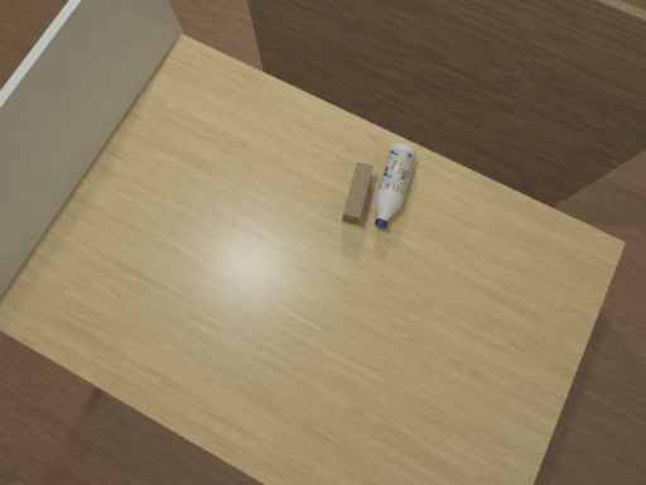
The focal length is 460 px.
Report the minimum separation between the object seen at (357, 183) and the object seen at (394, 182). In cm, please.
2.2 centimeters.
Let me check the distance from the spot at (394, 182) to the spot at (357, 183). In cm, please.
8.3 centimeters.
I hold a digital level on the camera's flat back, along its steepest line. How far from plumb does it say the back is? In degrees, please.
77 deg.
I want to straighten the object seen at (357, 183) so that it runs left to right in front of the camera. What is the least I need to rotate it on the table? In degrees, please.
75 deg.
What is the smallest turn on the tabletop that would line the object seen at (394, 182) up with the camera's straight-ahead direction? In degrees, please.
19 deg.
